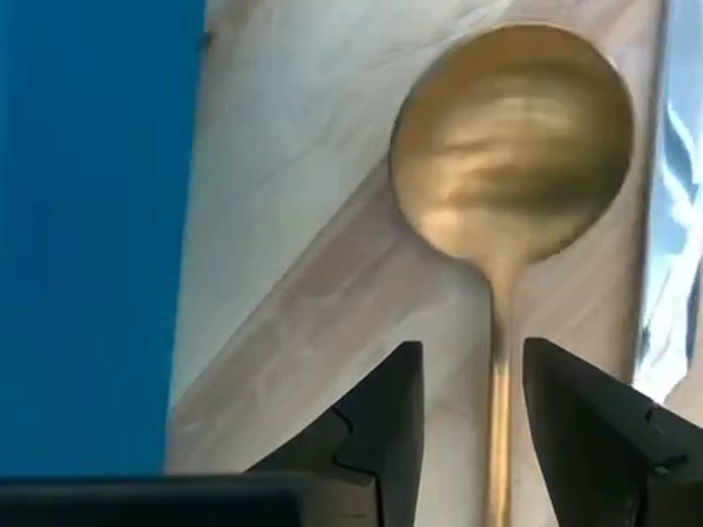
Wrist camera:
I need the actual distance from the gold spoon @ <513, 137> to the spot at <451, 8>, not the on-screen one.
29 millimetres
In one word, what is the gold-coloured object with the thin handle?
Spoon
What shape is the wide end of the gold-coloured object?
Round, nearly a circle
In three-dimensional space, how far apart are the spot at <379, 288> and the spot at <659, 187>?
65 millimetres
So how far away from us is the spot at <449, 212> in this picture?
108 millimetres
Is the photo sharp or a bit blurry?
The photo is a bit blurry, with soft detail.
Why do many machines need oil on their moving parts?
Oil reduces friction, so the parts move smoothly and wear out more slowly.
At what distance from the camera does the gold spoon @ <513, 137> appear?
105 millimetres
